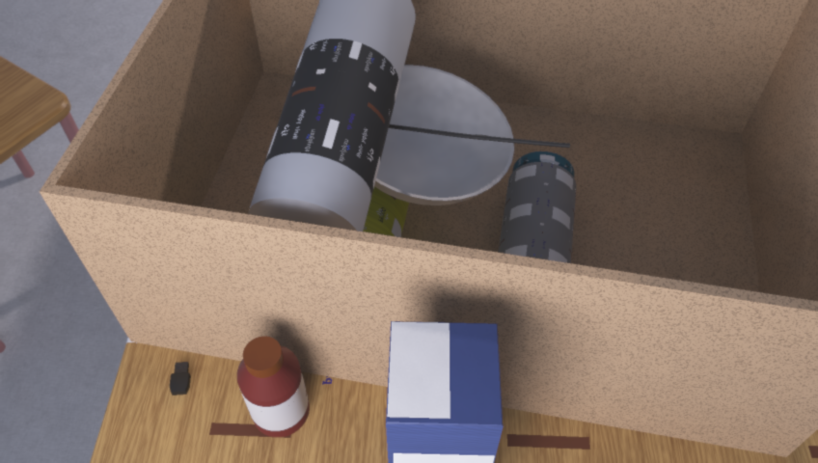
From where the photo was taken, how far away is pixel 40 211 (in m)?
1.924

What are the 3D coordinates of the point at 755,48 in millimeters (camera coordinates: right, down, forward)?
(364, -192, 776)

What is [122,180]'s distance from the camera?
62.7cm

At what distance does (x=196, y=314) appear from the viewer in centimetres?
63.6

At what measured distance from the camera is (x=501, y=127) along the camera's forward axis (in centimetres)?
72.5

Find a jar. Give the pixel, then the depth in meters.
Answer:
(539, 208), 0.709 meters

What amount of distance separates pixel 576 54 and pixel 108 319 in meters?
1.329

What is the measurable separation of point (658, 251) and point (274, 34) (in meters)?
0.505

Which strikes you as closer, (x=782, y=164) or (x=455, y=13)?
(x=782, y=164)

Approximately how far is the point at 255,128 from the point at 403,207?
9.80 inches

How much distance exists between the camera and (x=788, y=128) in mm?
724

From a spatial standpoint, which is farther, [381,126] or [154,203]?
[381,126]

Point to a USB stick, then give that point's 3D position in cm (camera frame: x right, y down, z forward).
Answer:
(180,379), at (-20.7, 13.4, 67.1)

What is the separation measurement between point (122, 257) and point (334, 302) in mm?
171

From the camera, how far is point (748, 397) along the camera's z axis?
57.0 cm

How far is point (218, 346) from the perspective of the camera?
0.677 meters

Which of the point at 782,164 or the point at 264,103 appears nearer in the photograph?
the point at 782,164

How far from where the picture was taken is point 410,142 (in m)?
0.742

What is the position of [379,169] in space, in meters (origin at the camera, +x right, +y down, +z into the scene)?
(-0.028, -0.060, 0.712)
